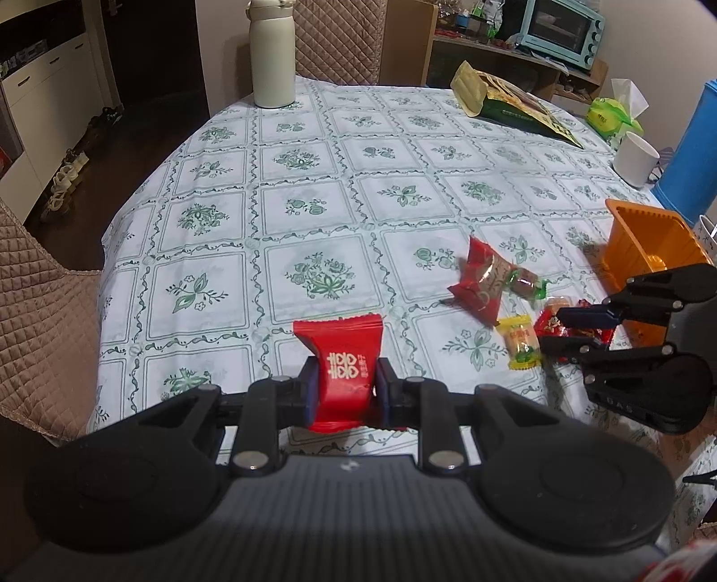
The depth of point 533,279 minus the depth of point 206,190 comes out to -2.5 in.
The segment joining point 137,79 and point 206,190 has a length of 112.3 in.
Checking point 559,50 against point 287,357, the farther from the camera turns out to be point 559,50.
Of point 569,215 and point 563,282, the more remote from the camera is point 569,215.
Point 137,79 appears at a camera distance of 78.8 in.
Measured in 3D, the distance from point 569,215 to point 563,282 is 4.9 in.
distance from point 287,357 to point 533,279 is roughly 8.3 in
